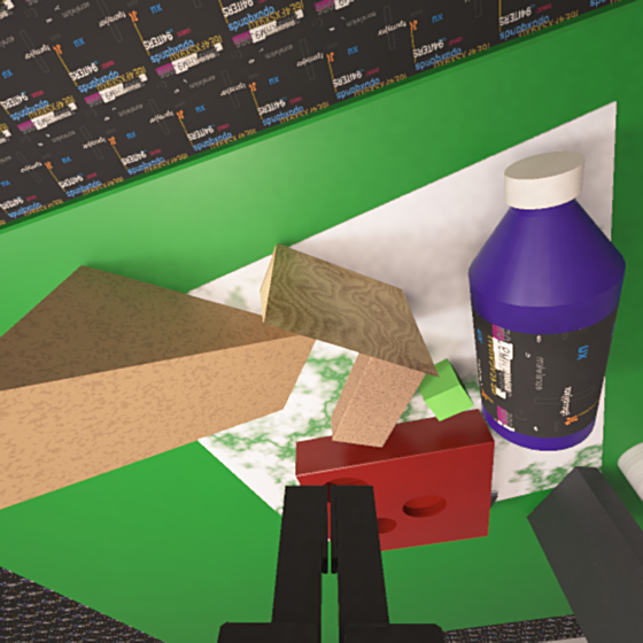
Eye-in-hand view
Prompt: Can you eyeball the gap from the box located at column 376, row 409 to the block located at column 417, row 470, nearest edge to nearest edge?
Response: ~0.005 m

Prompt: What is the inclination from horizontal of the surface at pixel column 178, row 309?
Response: ~90 deg

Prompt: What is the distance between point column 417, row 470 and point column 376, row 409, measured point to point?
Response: ~0.079 m

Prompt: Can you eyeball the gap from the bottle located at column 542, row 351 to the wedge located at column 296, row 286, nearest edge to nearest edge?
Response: ~0.033 m

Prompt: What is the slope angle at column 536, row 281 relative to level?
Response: ~43 deg

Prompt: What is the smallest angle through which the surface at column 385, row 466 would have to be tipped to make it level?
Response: ~1 deg

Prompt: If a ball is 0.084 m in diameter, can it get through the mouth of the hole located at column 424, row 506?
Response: no

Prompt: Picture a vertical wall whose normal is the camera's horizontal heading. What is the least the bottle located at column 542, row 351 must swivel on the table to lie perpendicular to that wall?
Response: ~16 deg

